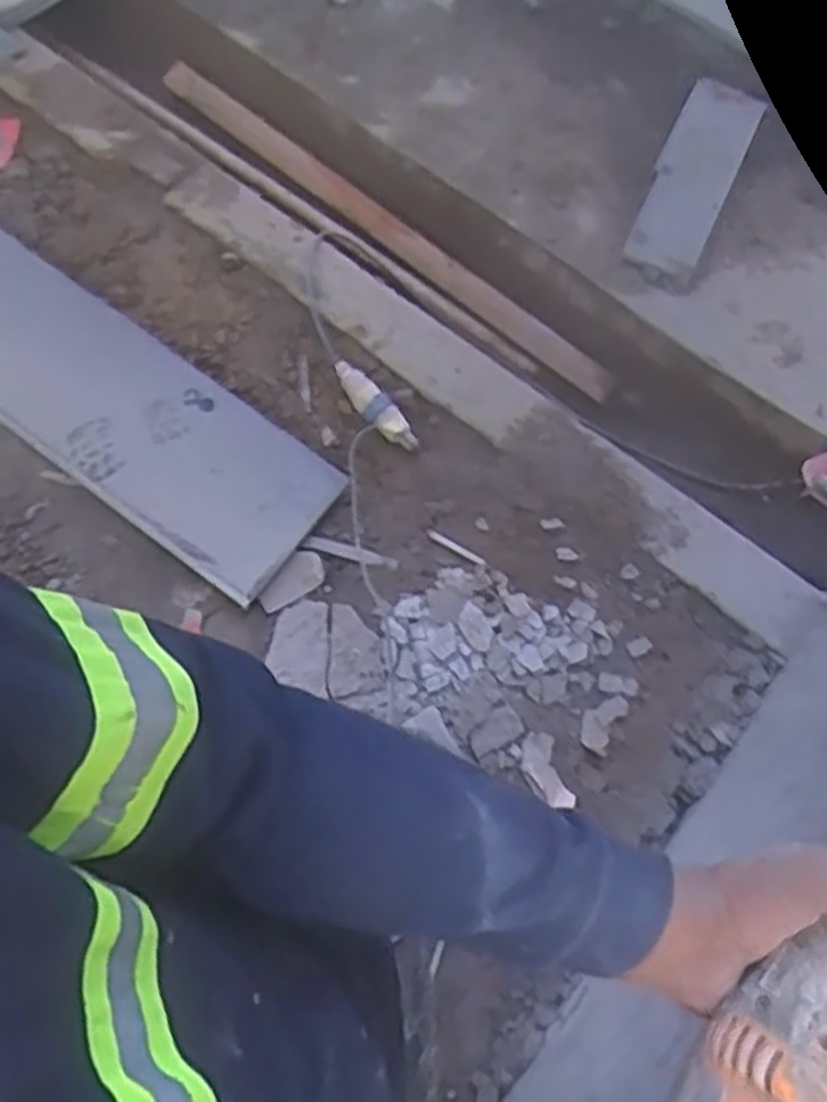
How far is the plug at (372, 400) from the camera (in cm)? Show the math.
Edge pixels: (334, 363), (415, 450)
Real size ≈ 20.6 cm
Apparent size = √((415 − 334)² + (450 − 363)²) = 119 px
Focal length ≈ 880 px
Depth = focal length × real size ÷ apparent size = 880 × 20.6 ÷ 119 = 152.3 cm
